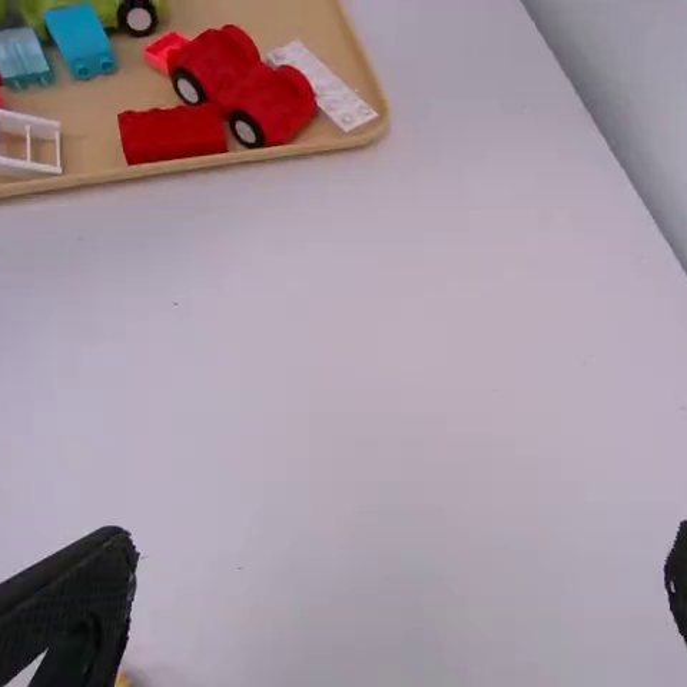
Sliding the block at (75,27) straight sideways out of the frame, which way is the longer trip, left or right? Right.
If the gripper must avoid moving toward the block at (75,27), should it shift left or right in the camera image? Right.
